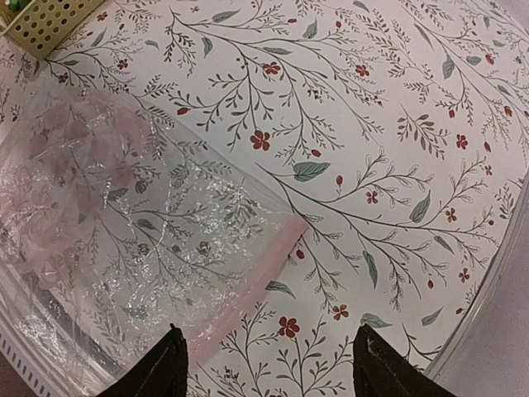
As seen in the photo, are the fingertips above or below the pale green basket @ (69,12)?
below
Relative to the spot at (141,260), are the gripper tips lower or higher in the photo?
lower
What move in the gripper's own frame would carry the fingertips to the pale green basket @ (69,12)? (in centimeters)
left 24.9, up 19.5 and forward 25.8
